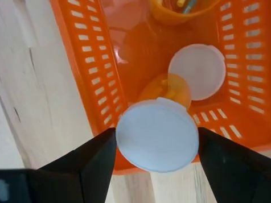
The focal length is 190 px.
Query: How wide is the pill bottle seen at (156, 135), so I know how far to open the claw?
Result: 0.040 m
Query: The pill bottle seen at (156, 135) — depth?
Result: 0.091 m
